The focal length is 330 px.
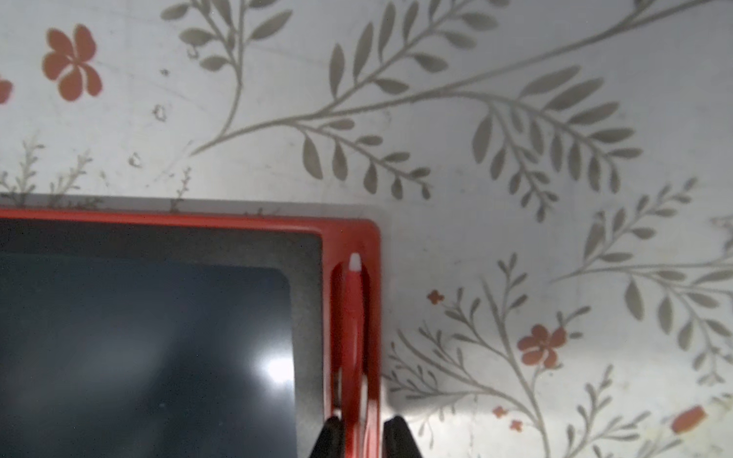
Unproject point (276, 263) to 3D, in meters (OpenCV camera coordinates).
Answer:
(-0.024, 0.009, 0.089)

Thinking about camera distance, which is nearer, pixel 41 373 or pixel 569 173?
pixel 569 173

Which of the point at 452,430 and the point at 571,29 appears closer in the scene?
the point at 571,29

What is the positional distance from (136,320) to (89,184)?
0.038 m

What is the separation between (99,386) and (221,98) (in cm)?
9.4

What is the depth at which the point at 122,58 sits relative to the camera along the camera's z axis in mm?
85

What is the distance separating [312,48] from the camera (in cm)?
8.1

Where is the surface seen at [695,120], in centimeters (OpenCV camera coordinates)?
(7.6, -2.3, 7.6)

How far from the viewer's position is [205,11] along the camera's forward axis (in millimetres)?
81

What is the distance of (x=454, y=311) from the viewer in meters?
0.090

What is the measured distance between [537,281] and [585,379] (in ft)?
0.105

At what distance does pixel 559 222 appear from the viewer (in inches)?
3.28

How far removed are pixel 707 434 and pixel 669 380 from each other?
0.021m

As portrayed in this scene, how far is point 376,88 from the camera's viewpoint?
81mm

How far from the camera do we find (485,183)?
0.083 meters

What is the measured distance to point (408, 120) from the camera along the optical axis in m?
0.082
